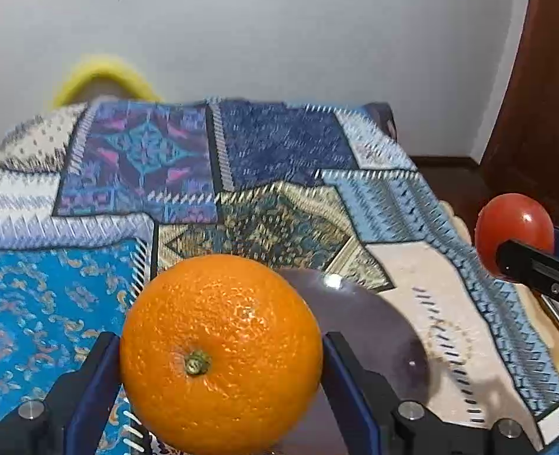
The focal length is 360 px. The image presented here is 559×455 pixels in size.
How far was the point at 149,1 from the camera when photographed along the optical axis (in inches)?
37.78

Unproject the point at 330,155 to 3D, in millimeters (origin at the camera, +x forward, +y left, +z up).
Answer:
(530, -77, 107)

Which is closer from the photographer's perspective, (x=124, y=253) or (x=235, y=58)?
(x=124, y=253)

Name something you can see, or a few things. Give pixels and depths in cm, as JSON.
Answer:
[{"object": "dark purple plate", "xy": [387, 336], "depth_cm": 30.1}, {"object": "patchwork blue cloth", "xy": [16, 325], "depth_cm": 23.1}, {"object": "tomato", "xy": [513, 231], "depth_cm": 15.4}]

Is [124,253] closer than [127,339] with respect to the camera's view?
No

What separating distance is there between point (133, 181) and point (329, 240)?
0.791 ft

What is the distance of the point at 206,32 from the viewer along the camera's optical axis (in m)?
1.106

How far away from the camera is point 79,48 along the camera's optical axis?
0.954 metres

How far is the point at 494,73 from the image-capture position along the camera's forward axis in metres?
1.739

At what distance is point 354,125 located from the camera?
0.583 metres

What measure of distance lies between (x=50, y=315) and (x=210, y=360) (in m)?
0.243

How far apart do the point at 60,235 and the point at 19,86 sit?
99.8 cm

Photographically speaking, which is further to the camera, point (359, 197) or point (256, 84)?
point (256, 84)

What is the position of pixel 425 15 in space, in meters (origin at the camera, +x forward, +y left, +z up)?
(1.351, -0.697, 0.954)

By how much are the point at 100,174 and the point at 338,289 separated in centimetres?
29.7

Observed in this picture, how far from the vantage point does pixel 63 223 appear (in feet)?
1.117

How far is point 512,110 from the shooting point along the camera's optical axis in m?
1.716

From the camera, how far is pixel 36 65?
91.2 centimetres
